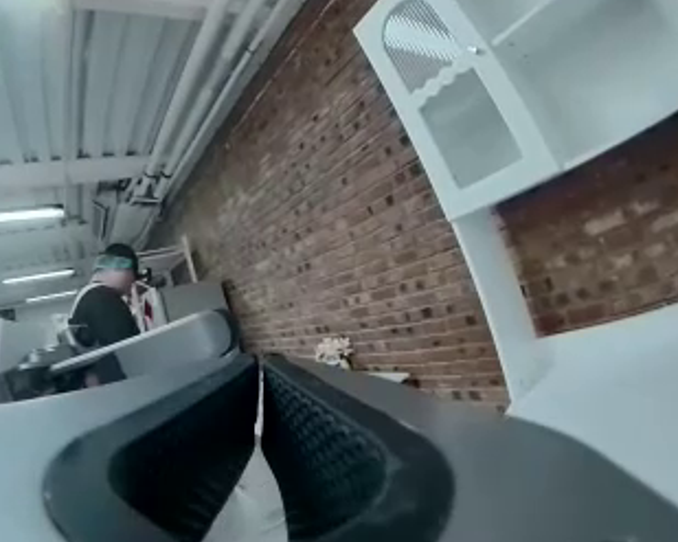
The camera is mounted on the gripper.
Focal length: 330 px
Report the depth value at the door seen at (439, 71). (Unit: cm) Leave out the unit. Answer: 74
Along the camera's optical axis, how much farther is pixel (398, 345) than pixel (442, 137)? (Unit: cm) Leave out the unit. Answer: 72
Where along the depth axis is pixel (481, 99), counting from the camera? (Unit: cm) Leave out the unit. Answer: 71
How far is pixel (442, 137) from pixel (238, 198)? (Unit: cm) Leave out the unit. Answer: 172
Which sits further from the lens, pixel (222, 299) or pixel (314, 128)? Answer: pixel (222, 299)
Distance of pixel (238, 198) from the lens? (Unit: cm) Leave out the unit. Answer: 222
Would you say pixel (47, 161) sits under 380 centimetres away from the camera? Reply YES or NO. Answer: YES
